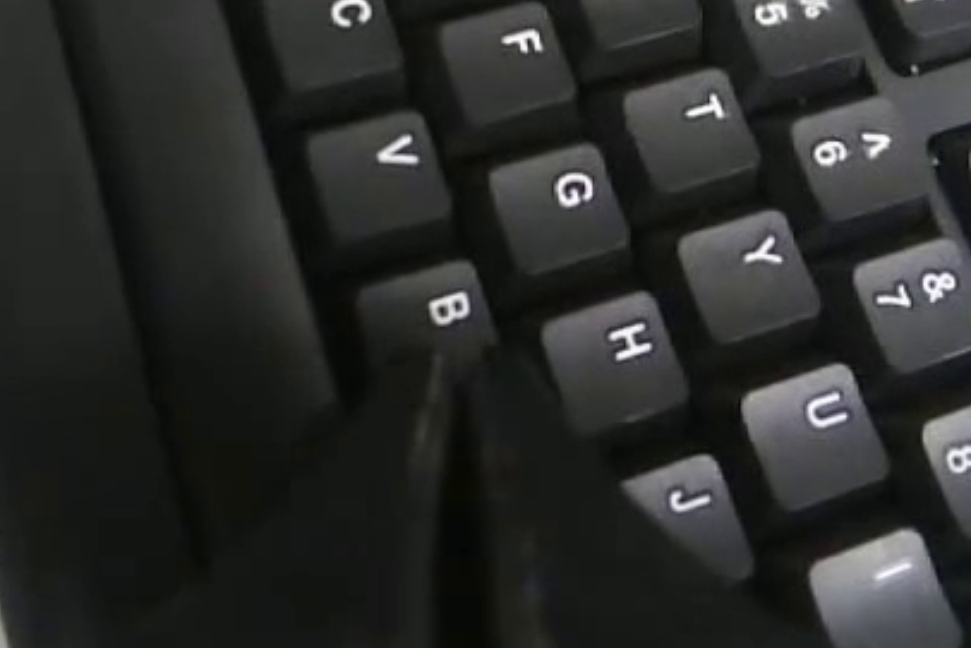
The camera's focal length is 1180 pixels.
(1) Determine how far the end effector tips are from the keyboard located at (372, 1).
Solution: 5.8 cm
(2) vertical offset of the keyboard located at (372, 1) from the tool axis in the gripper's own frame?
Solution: up: 4.2 cm
